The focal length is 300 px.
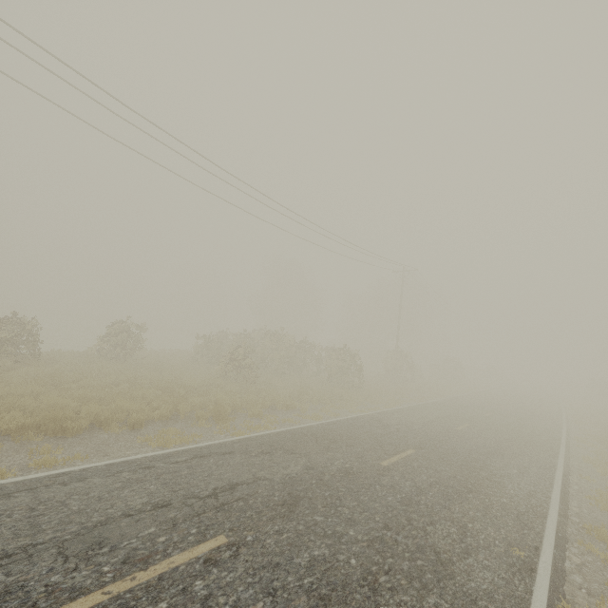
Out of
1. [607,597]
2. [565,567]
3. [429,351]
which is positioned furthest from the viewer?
[429,351]

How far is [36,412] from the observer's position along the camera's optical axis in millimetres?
8766

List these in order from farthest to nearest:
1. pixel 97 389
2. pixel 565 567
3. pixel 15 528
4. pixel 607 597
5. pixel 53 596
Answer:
pixel 97 389, pixel 565 567, pixel 607 597, pixel 15 528, pixel 53 596

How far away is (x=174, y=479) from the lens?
6223mm

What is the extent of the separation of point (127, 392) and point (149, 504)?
317 inches

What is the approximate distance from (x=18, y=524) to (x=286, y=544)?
3898 millimetres

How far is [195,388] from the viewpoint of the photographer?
1550 cm

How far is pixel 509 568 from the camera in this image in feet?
16.8

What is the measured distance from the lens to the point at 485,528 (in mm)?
6168

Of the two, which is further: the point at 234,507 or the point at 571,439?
the point at 571,439

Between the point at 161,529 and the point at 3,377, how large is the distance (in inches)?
480

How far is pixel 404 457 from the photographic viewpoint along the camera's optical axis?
9312mm

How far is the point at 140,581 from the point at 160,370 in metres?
15.4

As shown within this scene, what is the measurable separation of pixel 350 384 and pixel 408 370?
10.1m

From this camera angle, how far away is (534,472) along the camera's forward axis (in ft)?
32.7

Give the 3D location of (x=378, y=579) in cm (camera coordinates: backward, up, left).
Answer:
(-437, -395, -107)

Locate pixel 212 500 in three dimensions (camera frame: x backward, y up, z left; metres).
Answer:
(-5.63, -3.63, 1.70)

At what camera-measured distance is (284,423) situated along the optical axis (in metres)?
11.9

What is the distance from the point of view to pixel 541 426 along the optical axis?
1825cm

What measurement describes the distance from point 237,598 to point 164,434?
633cm

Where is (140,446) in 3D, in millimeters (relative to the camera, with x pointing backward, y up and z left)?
(-8062, -3767, 4346)

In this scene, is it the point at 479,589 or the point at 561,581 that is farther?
the point at 561,581

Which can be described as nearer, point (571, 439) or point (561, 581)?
point (561, 581)
